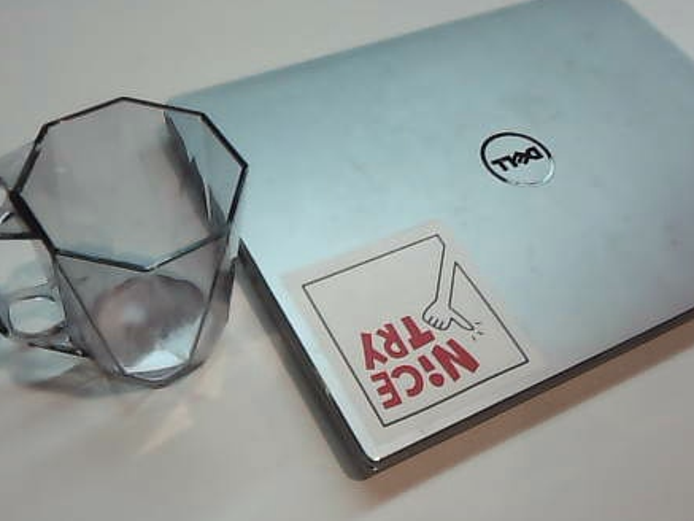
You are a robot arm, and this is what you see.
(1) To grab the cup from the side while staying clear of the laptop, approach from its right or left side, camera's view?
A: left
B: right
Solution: A
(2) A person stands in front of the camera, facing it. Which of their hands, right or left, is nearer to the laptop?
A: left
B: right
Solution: A
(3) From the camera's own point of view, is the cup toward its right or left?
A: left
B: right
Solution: A
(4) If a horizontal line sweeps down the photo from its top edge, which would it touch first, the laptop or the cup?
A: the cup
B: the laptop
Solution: B
